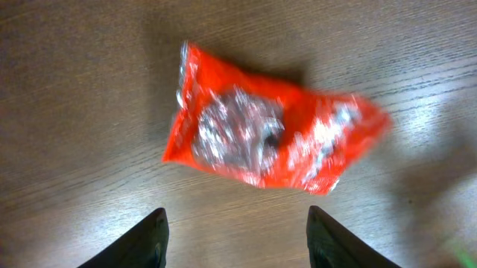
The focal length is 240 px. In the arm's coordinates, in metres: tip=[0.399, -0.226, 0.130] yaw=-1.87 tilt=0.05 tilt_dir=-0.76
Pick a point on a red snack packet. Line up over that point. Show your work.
Red snack packet: at (264, 132)
Going straight down, the gripper lands at: (235, 123)
Offset right in the picture ~ 0.024 m
Offset up in the picture ~ -0.008 m
Picture right, in the arm's axes = (cos(yaw), sin(yaw)) = (cos(-1.87), sin(-1.87)) = (-0.295, -0.956)
Picture up, in the arm's axes = (-sin(yaw), cos(yaw)) = (0.956, -0.295)
Move = offset right * picture right + offset up * picture up = 0.024 * (-0.295, -0.956) + (-0.008) * (0.956, -0.295) = (-0.015, -0.021) m
Goal = tip + move = (0.399, -0.226) + (-0.015, -0.021) = (0.384, -0.247) m
Distance to move = sqrt((-0.015)**2 + (-0.021)**2) = 0.026 m
Lined up to begin with (within 0.02 m)? 0.026 >= 0.02, so no
